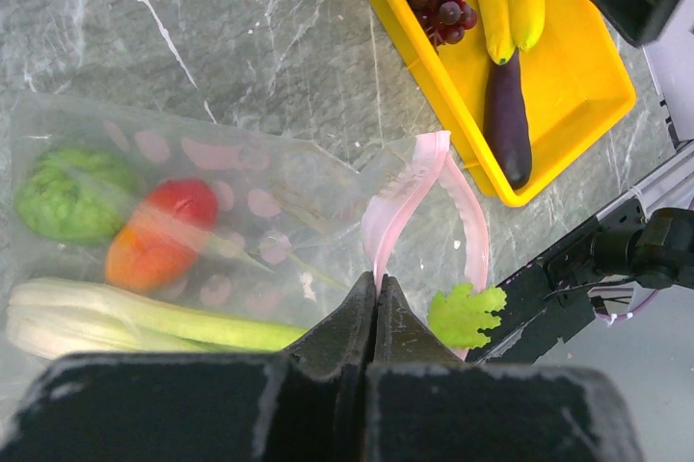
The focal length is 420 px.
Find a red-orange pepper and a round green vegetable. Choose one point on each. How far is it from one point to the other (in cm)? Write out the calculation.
Red-orange pepper: pixel (157, 245), depth ≈ 31.2 cm
Round green vegetable: pixel (80, 182), depth ≈ 30.3 cm
Gap across the image ≈ 7.0 cm
Depth gap = 31.2 - 30.3 = 0.9 cm
Straight-line distance = √(gap across the image² + depth gap²) = √(7.0² + 0.9²) = 7.1 cm
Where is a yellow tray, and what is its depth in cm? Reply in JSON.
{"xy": [577, 87], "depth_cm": 55.9}
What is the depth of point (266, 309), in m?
0.40
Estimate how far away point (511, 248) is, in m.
0.52
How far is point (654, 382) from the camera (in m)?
0.63
